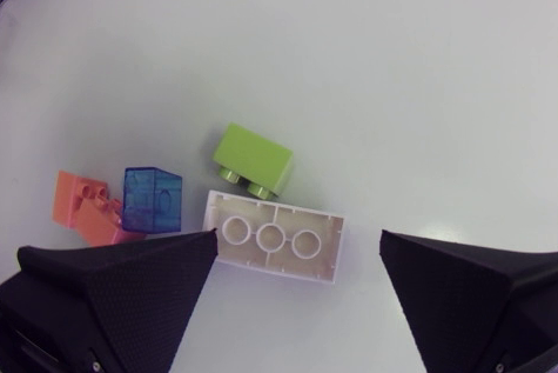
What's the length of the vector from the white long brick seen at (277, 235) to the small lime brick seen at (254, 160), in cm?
3.5 centimetres
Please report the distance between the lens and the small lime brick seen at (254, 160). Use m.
0.110 metres
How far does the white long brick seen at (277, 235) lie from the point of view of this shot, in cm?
11.7 centimetres
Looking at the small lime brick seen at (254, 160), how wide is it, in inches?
0.8 inches
